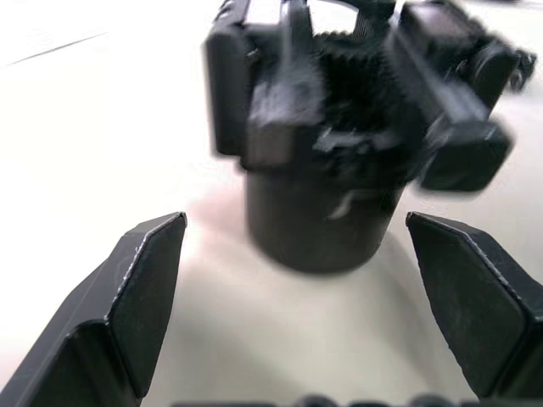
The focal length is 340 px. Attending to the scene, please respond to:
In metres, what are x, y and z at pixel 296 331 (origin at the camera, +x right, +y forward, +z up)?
(0.007, 0.089, -0.035)

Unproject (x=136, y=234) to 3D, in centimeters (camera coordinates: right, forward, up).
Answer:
(-3.1, 7.6, -0.7)

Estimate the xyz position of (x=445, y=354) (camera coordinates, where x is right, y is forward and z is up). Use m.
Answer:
(0.045, 0.086, -0.040)

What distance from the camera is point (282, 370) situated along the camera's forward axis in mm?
82

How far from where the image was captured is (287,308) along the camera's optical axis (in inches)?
3.72

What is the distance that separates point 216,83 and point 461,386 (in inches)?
3.59

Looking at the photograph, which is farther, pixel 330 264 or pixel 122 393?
pixel 330 264

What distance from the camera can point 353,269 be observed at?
0.105 metres

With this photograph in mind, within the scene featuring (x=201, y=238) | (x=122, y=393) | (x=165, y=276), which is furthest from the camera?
(x=201, y=238)

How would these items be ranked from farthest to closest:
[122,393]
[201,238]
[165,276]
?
[201,238] > [165,276] > [122,393]

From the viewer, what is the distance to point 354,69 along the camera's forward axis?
74 mm

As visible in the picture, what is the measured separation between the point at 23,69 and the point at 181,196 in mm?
152

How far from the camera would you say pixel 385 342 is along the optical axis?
3.47 inches

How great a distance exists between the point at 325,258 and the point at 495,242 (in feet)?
0.140

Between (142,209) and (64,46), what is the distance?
175mm

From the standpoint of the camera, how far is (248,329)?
8.9 cm

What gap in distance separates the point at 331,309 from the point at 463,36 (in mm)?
73

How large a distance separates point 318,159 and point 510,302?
43mm

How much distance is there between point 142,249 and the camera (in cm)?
7.1

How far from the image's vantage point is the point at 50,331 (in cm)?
5.5

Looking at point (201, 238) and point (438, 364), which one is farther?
point (201, 238)

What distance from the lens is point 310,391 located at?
7.9 centimetres

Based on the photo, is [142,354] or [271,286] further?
[271,286]
